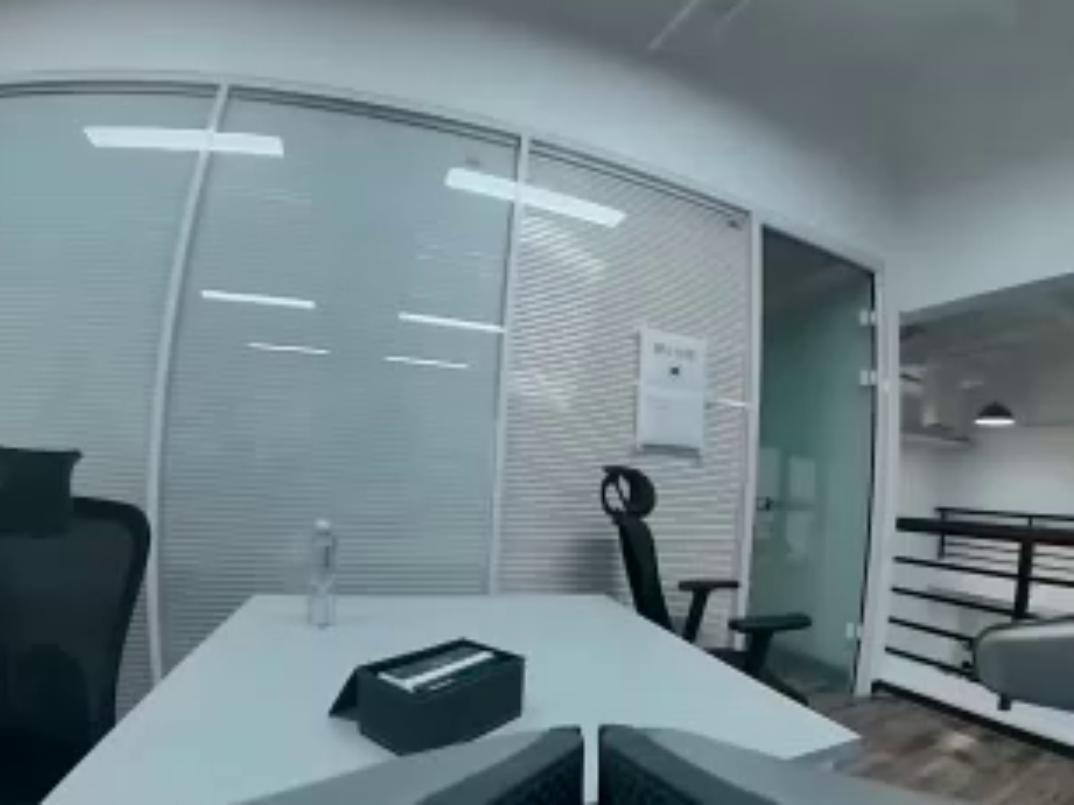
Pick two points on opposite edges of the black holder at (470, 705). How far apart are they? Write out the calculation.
True size ≈ 23.4 cm
Edges: (354, 719), (523, 673)
Apparent size = √((523 - 354)² + (719 - 673)²) = 175 px
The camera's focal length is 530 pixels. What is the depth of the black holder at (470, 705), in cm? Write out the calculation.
Distance from the camera = focal length · true size / apparent size = 530 · 23.4 / 175 = 70.9 cm
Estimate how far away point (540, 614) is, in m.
1.327
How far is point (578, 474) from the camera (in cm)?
190.2
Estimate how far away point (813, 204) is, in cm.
241.4
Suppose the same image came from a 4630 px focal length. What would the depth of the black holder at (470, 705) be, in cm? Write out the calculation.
Distance from the camera = focal length · true size / apparent size = 4630 · 23.4 / 175 = 619.1 cm
